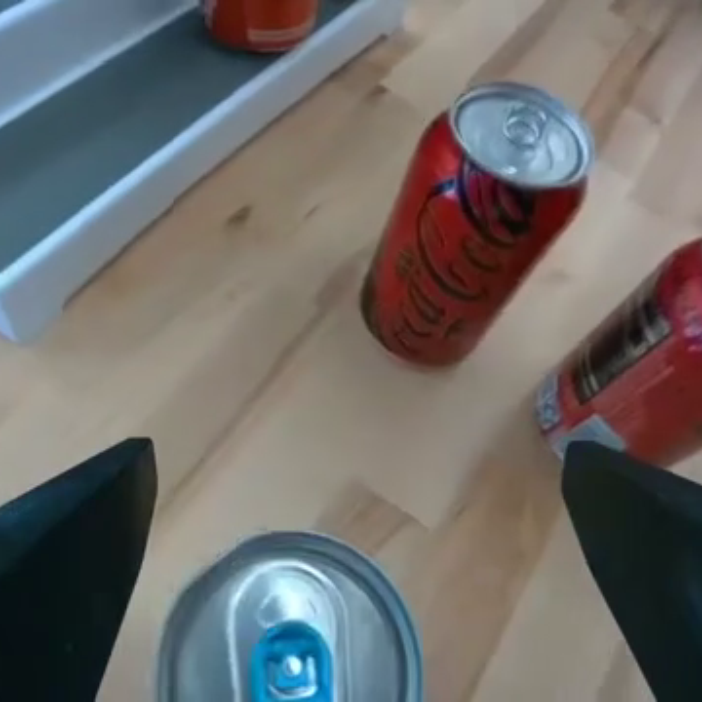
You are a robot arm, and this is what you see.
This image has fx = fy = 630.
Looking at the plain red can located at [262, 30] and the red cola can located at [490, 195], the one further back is the plain red can.
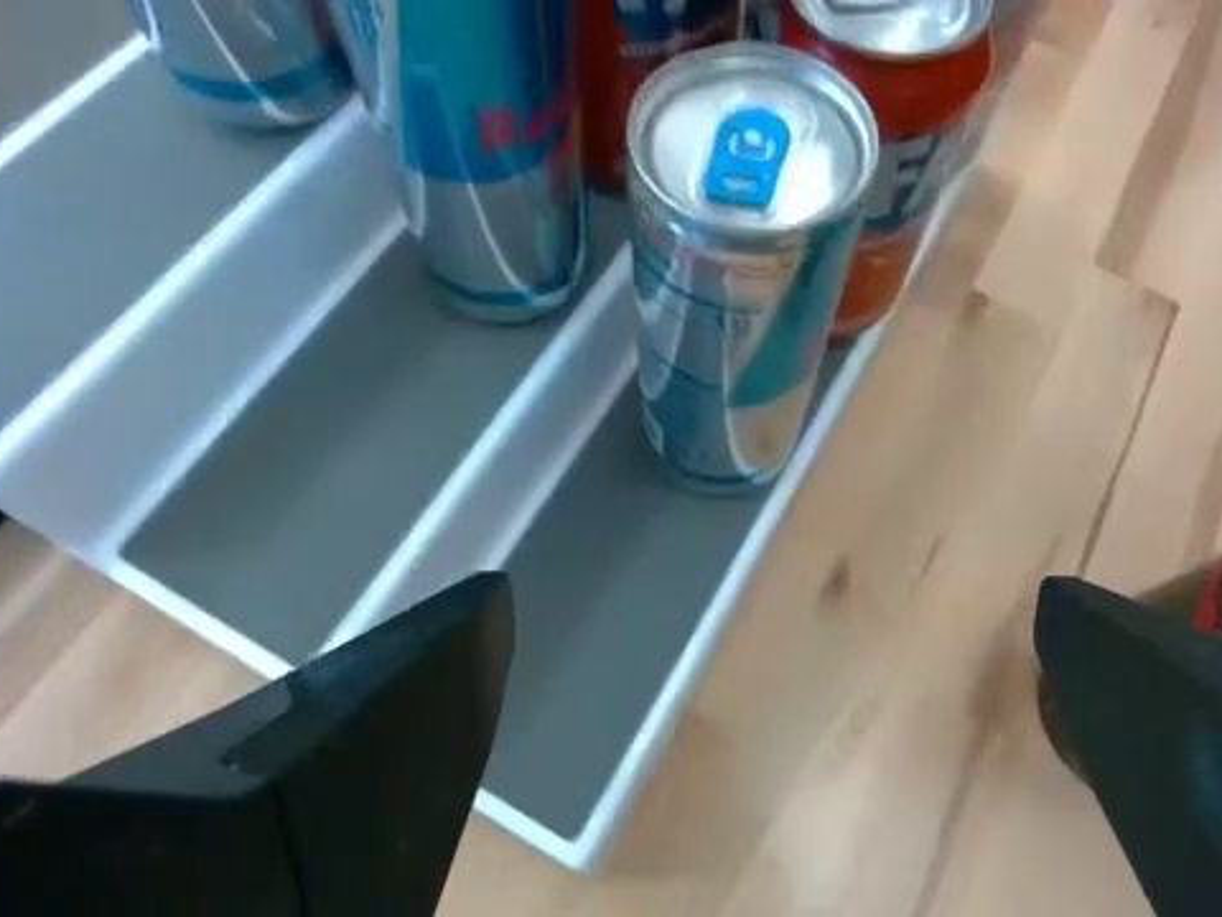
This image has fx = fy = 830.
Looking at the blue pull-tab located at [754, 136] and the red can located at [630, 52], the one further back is the red can.
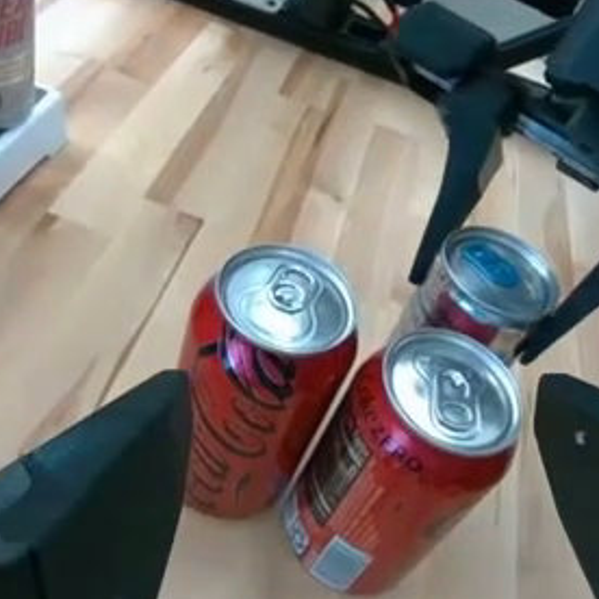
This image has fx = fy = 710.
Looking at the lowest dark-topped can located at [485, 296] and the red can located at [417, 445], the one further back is the lowest dark-topped can.
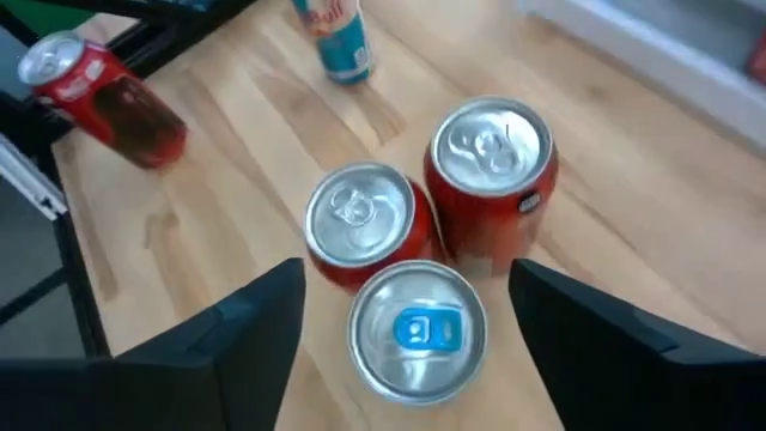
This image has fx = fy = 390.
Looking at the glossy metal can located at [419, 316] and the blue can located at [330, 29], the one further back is the blue can.
